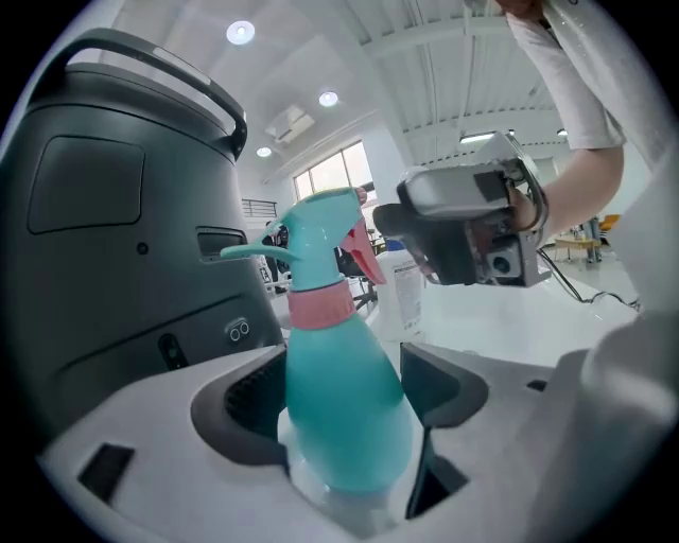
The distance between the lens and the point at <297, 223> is 9.1 centimeters.
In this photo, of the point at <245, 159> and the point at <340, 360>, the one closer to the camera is the point at <340, 360>.
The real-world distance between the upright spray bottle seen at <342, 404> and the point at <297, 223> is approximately 10.4 centimeters.
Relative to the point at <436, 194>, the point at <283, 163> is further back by 487.5 centimeters.
